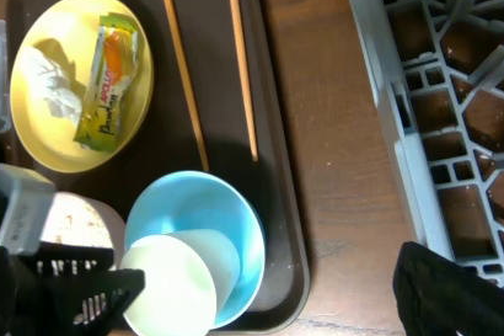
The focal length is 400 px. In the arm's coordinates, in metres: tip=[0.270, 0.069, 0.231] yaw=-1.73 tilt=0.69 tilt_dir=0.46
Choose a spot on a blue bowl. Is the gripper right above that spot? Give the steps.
Blue bowl: at (188, 201)
Going straight down, the gripper lands at: (331, 213)
Error right in the image ≈ -0.109 m
Error up in the image ≈ 0.008 m
Image right, in the arm's axes = (cos(yaw), sin(yaw)) = (cos(-1.73), sin(-1.73)) = (-0.159, -0.987)
Image up, in the arm's axes = (-sin(yaw), cos(yaw)) = (0.987, -0.159)
Move = error right * image right + error up * image up = -0.109 * (-0.159, -0.987) + 0.008 * (0.987, -0.159) = (0.025, 0.106) m
Target = tip + move = (0.270, 0.069) + (0.025, 0.106) = (0.295, 0.175) m
Length of the move = sqrt(0.025^2 + 0.106^2) = 0.109 m
Lined up (within 0.02 m)? 0.109 >= 0.02, so no
